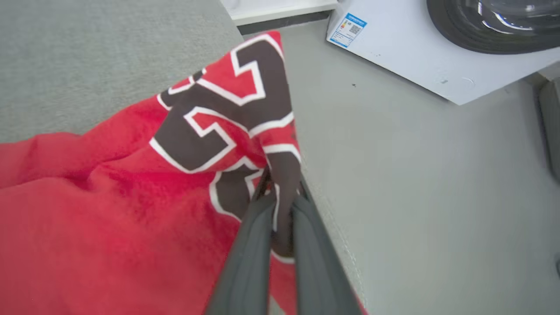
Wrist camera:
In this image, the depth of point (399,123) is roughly 63.5 centimeters.
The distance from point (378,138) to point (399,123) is 10.0 centimeters.
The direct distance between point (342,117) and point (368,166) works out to 15.2 centimeters.
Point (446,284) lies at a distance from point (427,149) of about 36.3 centimeters.
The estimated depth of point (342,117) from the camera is 59.7 centimeters.
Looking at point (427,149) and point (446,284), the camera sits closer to point (446,284).
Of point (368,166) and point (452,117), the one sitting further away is point (452,117).
